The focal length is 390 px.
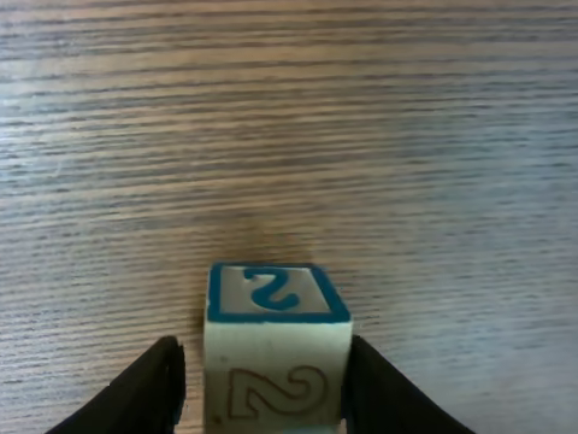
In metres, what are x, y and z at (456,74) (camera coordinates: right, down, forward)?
(0.041, -0.035, 0.099)

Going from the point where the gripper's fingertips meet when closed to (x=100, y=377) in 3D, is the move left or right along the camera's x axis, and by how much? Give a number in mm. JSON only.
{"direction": "left", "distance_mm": 47}

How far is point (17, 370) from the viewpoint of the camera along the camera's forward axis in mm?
103

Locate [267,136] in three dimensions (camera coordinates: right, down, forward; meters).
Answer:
(-0.005, -0.020, 0.096)

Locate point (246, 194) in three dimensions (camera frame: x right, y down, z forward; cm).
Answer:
(-1.1, -0.6, 9.9)

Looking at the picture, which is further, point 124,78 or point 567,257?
point 567,257

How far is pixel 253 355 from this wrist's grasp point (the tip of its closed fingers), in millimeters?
19

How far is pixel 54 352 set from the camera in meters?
0.10

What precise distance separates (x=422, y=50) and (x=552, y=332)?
0.10 m

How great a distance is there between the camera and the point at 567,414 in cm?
13.7

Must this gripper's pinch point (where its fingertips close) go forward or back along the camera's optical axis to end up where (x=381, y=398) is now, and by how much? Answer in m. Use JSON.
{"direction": "back", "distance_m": 0.028}

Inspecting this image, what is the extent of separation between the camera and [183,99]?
9.1 centimetres

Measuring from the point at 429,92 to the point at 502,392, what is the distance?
0.326 ft

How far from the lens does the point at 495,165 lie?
0.353ft

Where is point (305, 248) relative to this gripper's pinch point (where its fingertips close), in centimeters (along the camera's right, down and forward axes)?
(1.1, -2.5, 1.1)

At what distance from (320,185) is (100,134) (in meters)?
0.06

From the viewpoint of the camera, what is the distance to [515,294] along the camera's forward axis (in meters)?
0.12

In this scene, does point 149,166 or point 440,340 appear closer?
point 149,166

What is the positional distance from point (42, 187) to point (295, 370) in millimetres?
73

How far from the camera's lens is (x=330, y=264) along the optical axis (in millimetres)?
108

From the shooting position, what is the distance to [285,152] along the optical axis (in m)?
0.10

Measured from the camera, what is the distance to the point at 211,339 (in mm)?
76

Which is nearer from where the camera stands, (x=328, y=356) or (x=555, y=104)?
(x=328, y=356)

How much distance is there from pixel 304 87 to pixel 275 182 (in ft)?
0.08

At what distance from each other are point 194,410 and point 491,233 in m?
0.10
